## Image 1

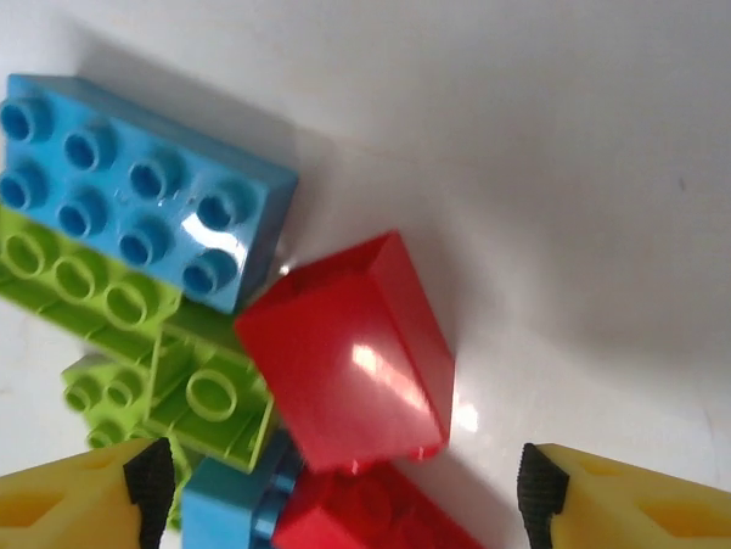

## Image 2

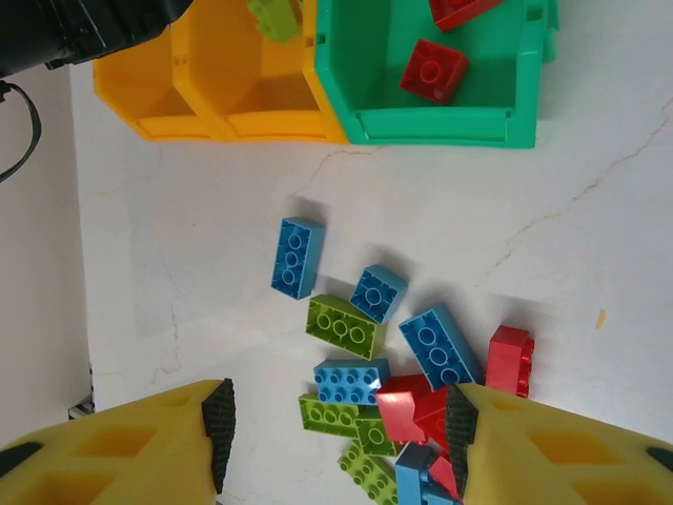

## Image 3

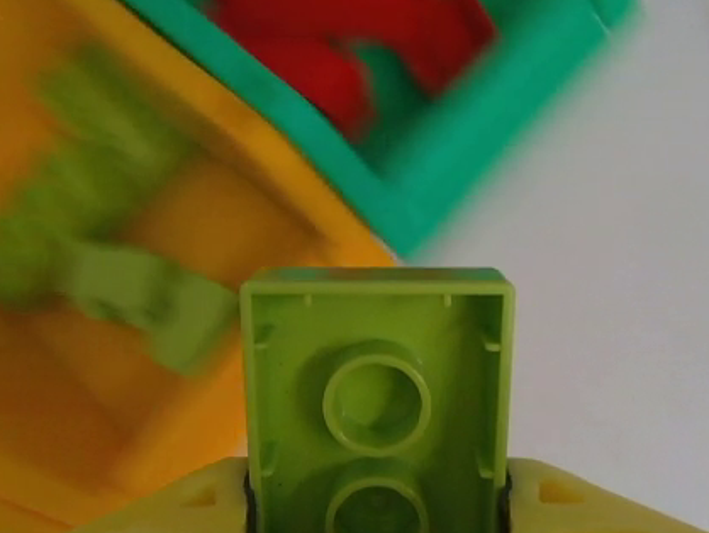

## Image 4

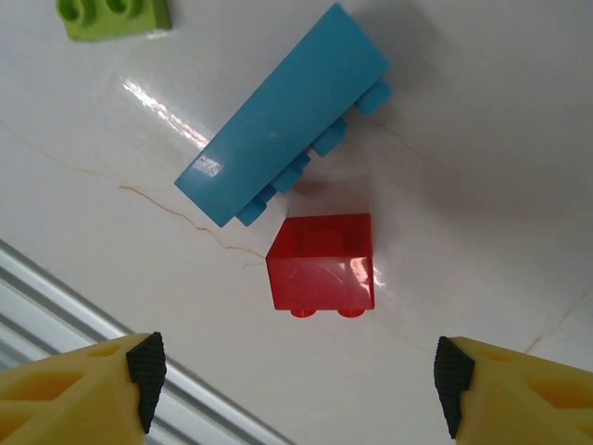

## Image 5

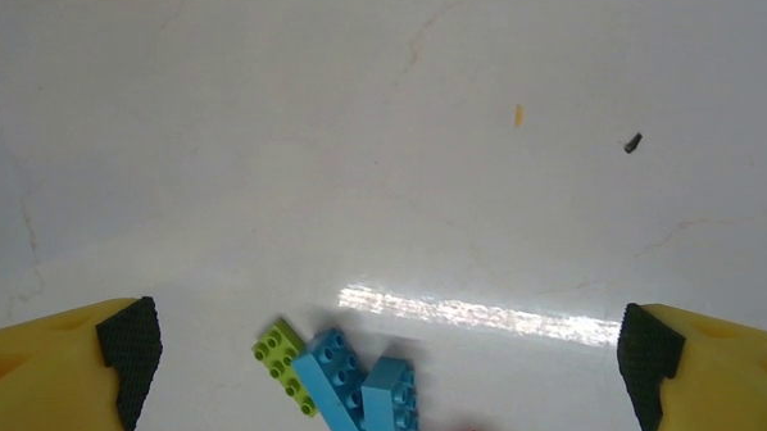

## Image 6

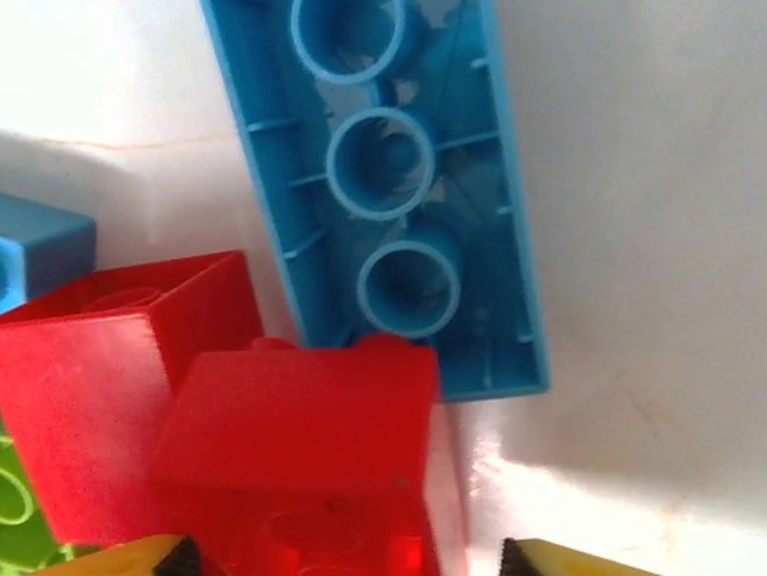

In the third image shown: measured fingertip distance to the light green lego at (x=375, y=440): 1.6 cm.
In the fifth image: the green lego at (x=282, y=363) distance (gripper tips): 28.6 cm.
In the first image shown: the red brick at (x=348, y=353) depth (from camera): 9.1 cm.
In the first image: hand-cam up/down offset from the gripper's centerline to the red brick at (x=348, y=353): 2.1 cm up.
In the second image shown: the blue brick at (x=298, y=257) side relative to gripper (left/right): Left.
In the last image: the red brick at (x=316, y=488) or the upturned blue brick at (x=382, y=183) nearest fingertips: The red brick.
